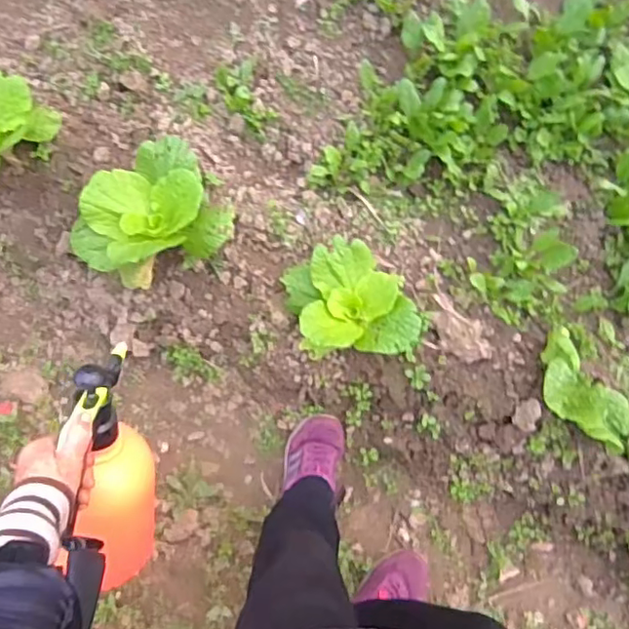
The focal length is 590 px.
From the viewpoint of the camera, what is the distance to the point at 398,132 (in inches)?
37.60

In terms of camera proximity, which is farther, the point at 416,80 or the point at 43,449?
the point at 416,80

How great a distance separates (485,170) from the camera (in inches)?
38.29

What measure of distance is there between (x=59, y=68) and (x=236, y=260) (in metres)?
0.42

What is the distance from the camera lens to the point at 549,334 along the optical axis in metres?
0.95

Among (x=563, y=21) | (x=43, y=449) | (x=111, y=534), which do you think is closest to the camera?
(x=43, y=449)

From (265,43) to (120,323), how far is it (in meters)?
0.53

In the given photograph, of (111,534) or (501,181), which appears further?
(501,181)

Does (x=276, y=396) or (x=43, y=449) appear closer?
(x=43, y=449)

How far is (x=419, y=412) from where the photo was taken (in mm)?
985

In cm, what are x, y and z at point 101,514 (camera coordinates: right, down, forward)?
(-22.6, 21.3, 62.8)

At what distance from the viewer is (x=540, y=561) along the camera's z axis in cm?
106.6

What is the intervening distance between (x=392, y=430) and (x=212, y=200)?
490 millimetres

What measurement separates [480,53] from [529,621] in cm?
96.1

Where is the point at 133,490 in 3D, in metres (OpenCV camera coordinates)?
(-0.203, 0.196, 0.659)

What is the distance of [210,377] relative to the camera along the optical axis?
1.04 metres

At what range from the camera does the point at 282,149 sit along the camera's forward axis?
39.00 inches

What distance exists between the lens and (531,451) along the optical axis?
0.96m

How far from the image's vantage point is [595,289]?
990 millimetres

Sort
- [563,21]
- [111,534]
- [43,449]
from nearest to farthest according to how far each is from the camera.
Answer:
1. [43,449]
2. [111,534]
3. [563,21]

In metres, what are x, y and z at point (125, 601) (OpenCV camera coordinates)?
(-0.303, 0.460, 0.946)

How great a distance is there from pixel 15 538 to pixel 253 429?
614 mm

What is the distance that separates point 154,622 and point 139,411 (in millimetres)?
342
